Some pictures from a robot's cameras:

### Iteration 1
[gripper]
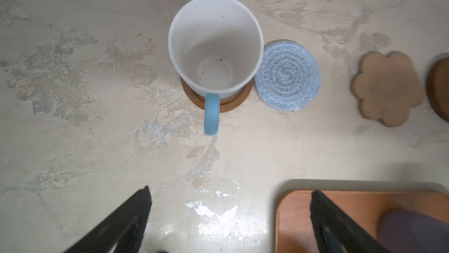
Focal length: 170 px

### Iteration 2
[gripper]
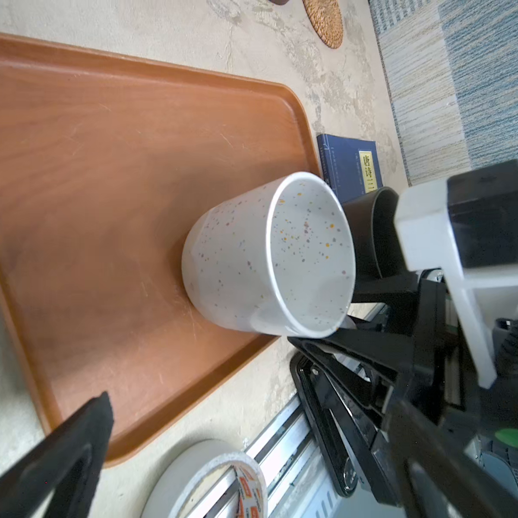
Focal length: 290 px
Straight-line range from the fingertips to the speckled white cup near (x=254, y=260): 69 mm.

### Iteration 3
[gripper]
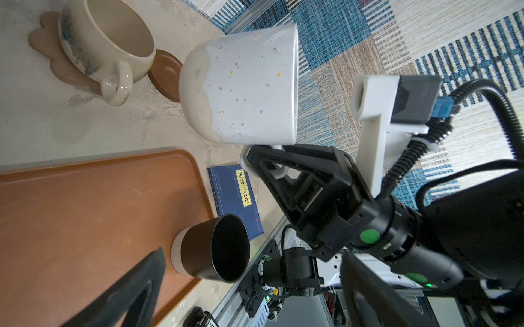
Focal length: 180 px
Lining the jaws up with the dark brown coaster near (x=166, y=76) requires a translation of 177 mm left and 57 mm up.

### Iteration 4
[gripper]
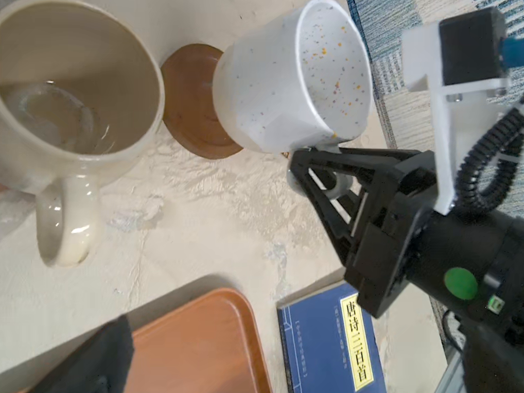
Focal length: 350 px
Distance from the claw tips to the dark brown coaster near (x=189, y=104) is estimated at 264 mm.
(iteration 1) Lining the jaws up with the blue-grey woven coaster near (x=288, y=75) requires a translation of 95 mm right and 9 mm up.

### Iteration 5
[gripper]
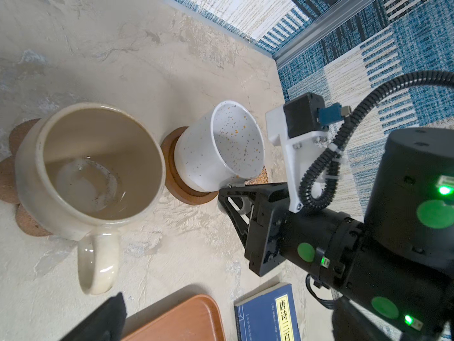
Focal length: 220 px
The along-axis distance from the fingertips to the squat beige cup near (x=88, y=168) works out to 151 mm.
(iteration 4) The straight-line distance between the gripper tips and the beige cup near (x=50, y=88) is 243 mm.

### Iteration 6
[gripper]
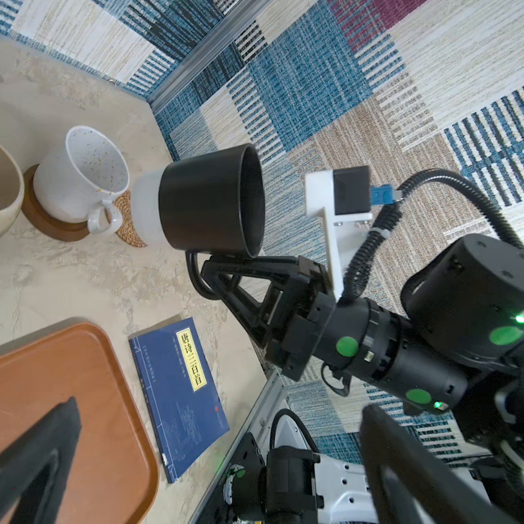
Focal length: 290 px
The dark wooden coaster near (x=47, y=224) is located 371 mm from the end effector's fingertips.
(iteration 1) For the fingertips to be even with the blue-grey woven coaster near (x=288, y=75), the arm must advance 189 mm.
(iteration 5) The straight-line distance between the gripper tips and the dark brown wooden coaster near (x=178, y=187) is 213 mm.
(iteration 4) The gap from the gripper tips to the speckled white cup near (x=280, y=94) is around 141 mm.
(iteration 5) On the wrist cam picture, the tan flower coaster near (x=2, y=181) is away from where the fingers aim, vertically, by 10 mm up.
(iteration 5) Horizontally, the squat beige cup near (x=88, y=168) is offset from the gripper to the left.
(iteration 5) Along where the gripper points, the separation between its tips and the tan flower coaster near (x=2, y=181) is 104 mm.
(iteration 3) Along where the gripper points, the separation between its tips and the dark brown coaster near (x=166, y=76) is 363 mm.
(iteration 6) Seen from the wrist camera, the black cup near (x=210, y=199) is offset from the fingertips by 3 mm left.
